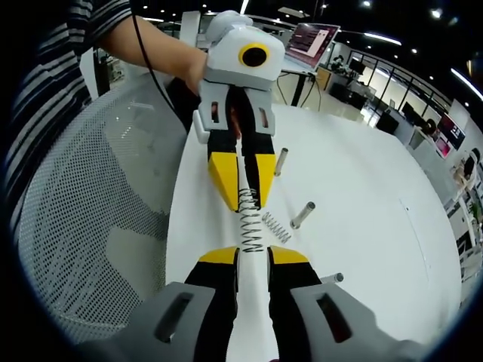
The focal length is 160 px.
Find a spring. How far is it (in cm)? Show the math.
Position in the image: (272, 224)
Edges: (263, 214), (287, 240)
Size in the image = √((287 − 263)² + (240 − 214)²) = 35 px
Actual size ≈ 5.2 cm
Depth = focal length × actual size ÷ size in the image = 160 × 5.2 ÷ 35 = 23.8 cm
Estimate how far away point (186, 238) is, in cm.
19.4
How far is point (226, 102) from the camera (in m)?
0.146
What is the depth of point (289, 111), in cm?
52.2
